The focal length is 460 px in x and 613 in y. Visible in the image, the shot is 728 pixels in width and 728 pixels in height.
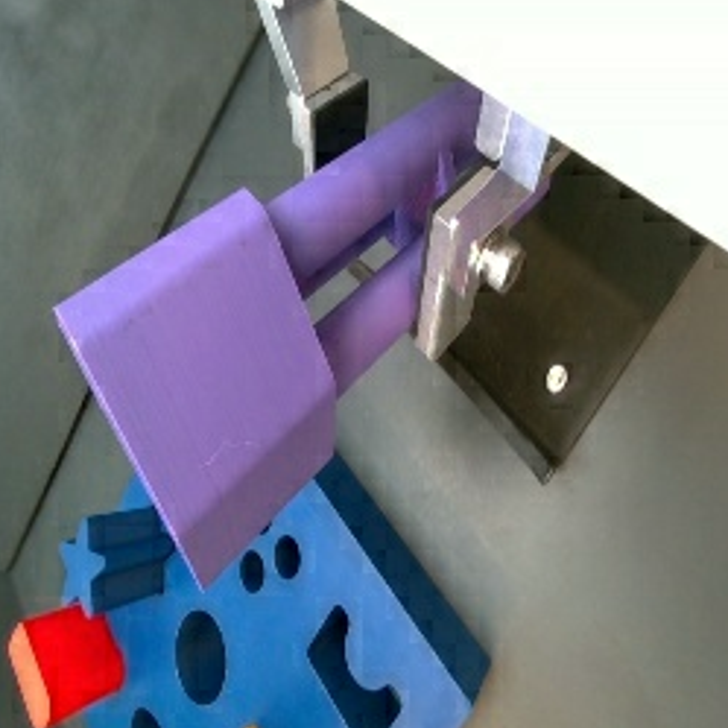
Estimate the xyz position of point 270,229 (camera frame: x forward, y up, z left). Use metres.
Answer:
(0.107, 0.024, 0.022)

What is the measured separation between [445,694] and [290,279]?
0.181 metres

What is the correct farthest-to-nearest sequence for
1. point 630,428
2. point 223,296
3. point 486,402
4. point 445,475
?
point 445,475 > point 630,428 > point 486,402 > point 223,296

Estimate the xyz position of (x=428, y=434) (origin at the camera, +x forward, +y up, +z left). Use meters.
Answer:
(0.284, -0.033, -0.040)

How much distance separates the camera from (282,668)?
0.846 feet

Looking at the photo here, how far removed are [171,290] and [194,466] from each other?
29 millimetres

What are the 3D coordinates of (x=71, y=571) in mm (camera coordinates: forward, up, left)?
(267, -93, 175)

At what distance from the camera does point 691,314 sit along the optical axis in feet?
0.760

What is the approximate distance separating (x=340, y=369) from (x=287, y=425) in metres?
0.028

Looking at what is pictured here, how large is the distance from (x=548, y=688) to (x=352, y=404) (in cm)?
16.6

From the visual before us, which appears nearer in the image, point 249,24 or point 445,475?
point 445,475

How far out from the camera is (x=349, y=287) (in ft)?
1.039

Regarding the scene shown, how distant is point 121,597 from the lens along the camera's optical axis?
0.274 meters

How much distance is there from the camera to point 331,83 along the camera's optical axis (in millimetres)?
140

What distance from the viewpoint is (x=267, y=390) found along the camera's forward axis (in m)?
0.108

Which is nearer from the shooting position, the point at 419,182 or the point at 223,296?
the point at 223,296

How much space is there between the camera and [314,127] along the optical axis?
13.9 centimetres

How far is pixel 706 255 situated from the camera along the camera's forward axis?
23.1 centimetres

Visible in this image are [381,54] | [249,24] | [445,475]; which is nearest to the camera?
[445,475]

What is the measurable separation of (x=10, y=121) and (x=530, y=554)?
434 millimetres

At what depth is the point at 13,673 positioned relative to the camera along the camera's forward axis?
0.408 m

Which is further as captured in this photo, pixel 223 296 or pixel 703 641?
pixel 703 641

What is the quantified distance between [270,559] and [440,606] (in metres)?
0.100
